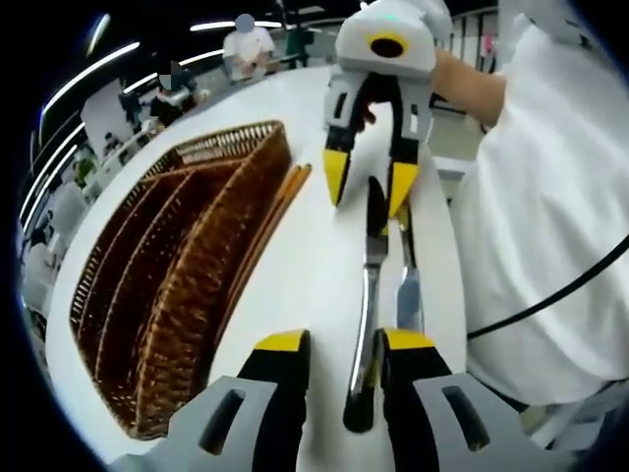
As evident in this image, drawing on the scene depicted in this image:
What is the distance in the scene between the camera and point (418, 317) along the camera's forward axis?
0.124 m

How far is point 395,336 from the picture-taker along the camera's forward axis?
0.090 meters

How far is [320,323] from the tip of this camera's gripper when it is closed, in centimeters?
0.7

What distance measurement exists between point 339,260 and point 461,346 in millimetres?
111

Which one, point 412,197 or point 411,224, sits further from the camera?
point 412,197

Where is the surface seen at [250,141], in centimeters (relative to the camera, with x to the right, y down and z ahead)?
(-11.5, -14.4, 25.7)

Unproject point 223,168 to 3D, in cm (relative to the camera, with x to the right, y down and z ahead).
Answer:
(-11.1, -7.6, 18.5)

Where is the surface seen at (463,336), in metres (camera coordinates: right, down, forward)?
(0.091, 0.065, 0.111)

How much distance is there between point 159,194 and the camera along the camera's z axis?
0.681 feet

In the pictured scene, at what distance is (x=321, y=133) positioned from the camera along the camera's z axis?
0.970ft

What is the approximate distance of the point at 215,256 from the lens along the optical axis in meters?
0.136

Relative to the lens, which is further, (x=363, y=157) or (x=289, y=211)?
(x=363, y=157)

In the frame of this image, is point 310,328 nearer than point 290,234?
Yes

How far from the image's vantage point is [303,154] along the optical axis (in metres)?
0.257

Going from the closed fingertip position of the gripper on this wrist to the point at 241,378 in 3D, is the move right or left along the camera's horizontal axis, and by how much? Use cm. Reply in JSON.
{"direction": "left", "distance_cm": 3.1}

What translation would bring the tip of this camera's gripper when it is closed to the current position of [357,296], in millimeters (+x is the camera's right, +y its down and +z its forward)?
(21, -13, 14)

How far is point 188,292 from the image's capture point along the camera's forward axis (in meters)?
0.109

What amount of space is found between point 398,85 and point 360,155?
11.6 cm

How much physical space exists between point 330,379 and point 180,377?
0.102 metres

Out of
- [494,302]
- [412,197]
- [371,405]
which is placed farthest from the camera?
[412,197]

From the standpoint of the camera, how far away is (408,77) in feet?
0.407

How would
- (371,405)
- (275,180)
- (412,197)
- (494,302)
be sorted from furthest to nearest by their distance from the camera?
(275,180)
(412,197)
(494,302)
(371,405)

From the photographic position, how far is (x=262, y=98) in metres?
0.544

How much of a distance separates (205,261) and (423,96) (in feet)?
0.701

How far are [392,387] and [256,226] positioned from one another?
16.4 centimetres

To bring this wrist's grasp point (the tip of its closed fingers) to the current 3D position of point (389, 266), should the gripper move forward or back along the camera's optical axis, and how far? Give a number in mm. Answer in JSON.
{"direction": "forward", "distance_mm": 25}

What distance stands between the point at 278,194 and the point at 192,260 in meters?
0.115
